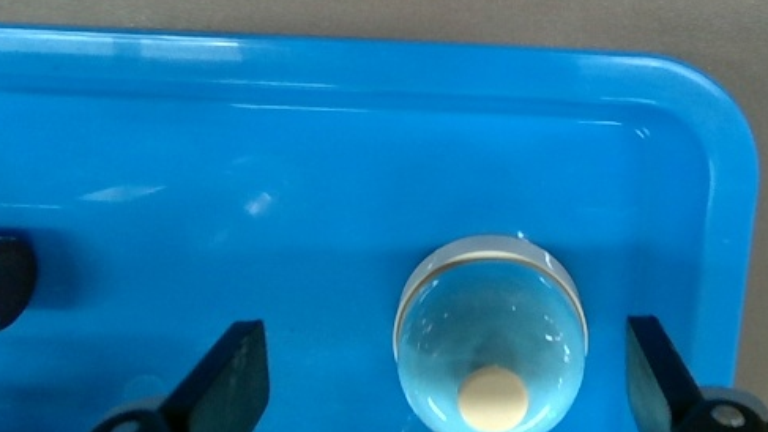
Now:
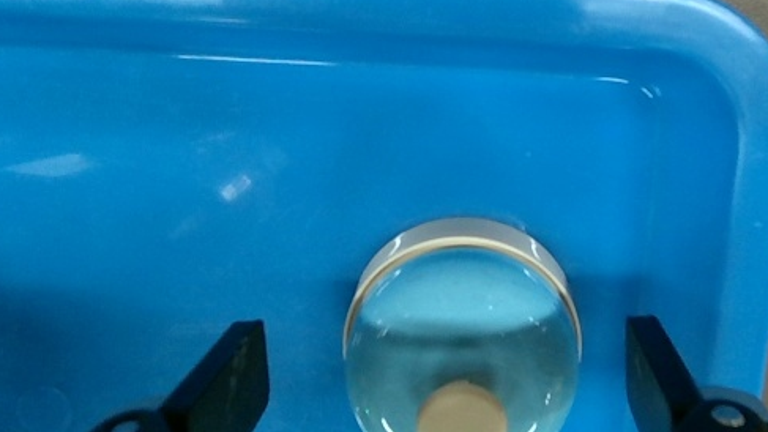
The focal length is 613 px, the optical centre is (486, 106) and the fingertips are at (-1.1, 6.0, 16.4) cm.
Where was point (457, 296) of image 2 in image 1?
[486, 300]
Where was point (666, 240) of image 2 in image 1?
[654, 252]
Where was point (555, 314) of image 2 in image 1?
[566, 313]
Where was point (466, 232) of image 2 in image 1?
[492, 247]
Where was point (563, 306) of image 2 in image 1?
[572, 306]
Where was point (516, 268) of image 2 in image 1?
[533, 276]
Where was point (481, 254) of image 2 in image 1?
[505, 265]
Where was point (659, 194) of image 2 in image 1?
[648, 215]
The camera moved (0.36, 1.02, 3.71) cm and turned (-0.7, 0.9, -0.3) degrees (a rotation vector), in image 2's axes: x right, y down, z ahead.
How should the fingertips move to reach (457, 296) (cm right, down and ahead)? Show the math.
Same point in image 1: (486, 300)
Lens distortion: small
Without the rotation = (486, 300) rotated by (0.7, -0.9, 0.3) degrees = (475, 292)
Disparity in x = 475 - 457 = 18 px
Pixels from centre = 475 - 486 = -11 px
Depth = (focal length × move right - pixels from centre × move ahead) / disparity = (613 × 0.36 - (-11) × 3.71) / 18 = (220.68 - (-40.81)) / 18 = 261.49 / 18 = 14.5 cm
Right of the camera = (x - centre x) × depth / focal length = (457 - 486) × 14.5 / 613 = -0.7 cm
Down from the camera = (y - centre y) × depth / focal length = (296 - 106) × 14.5 / 613 = 4.5 cm
Offset = (right, down, depth) - fingertips = (-0.7, 4.5, 14.5) - (-1.1, 6.0, 16.4) = (0.4, -1.5, -1.9) cm
If I closed now, would that point be between the fingertips? maybe
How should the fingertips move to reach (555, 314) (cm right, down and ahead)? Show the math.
Same point in image 1: (566, 313)
Lens distortion: small
Without the rotation = (566, 313) rotated by (0.7, -0.9, 0.3) degrees = (555, 305)
Disparity in y = 305 - 314 = -9 px, too small to triangulate
Depth by eye ≈ 14.5 cm
Right of the camera = (x - centre x) × depth / focal length = (555 - 486) × 14.5 / 613 = 1.6 cm
Down from the camera = (y - centre y) × depth / focal length = (314 - 106) × 14.5 / 613 = 4.9 cm
Offset = (right, down, depth) - fingertips = (1.6, 4.9, 14.5) - (-1.1, 6.0, 16.4) = (2.7, -1.1, -1.9) cm
If I closed now, would that point be between the fingertips? maybe
